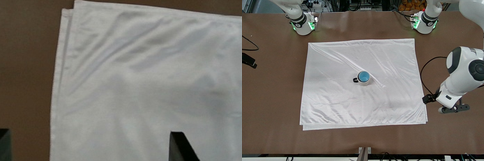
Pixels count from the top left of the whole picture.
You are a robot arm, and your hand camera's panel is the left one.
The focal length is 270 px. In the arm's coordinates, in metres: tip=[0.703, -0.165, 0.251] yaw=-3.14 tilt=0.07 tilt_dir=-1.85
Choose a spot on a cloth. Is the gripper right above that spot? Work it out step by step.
Cloth: pixel (196, 102)
Going straight down, the gripper lands at: (97, 79)
Offset right in the picture ≈ 0.152 m
Offset up in the picture ≈ -0.040 m
Picture right, in the arm's axes = (cos(yaw), sin(yaw)) = (cos(-3.14), sin(-3.14)) = (-1.000, -0.002)
Picture up, in the arm's axes = (-sin(yaw), cos(yaw)) = (0.002, -1.000)
Move = offset right × picture right + offset up × picture up = 0.152 × (-1.000, -0.002) + (-0.040) × (0.002, -1.000) = (-0.152, 0.040) m
New position = tip + move = (0.703, -0.165) + (-0.152, 0.040) = (0.551, -0.125) m
Length of the move = √((-0.152)² + 0.040²) = 0.157 m
Lined up (within 0.02 m)? 0.157 ≥ 0.02, so no
